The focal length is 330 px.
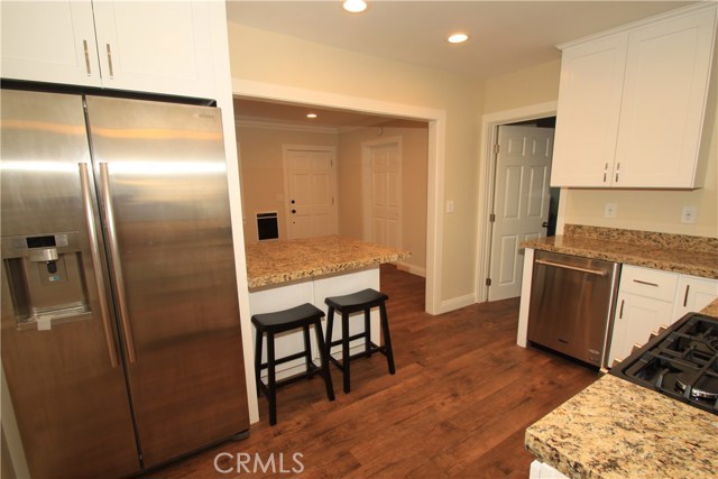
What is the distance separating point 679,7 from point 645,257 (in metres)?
1.56

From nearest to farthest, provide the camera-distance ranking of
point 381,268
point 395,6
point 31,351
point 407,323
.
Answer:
point 31,351 → point 395,6 → point 407,323 → point 381,268

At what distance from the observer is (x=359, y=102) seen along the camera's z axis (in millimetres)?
2773

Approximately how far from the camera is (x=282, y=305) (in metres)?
2.38

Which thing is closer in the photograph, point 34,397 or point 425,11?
point 34,397

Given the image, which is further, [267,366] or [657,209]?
[657,209]

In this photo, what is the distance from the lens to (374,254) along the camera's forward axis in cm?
254

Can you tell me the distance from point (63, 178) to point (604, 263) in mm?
3115

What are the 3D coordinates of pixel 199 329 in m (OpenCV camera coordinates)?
(-0.81, 0.46, 1.70)

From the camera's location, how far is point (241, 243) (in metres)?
1.88

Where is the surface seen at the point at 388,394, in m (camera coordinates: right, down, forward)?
(0.21, 1.09, 2.36)

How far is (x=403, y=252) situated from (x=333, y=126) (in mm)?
4217

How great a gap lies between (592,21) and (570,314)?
209 cm

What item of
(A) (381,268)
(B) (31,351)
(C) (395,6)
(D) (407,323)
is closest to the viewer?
(B) (31,351)

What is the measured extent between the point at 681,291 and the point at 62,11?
3.45 metres

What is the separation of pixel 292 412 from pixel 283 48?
2.51 metres

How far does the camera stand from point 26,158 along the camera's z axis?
50.6 inches

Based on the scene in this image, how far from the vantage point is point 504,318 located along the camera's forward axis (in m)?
3.59

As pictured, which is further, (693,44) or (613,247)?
(613,247)

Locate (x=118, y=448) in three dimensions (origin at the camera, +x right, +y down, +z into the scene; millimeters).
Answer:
(-1158, 1005, 1608)

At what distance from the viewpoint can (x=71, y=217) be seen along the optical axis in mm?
1377

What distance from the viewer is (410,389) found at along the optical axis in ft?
7.88

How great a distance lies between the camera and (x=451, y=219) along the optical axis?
12.0 feet
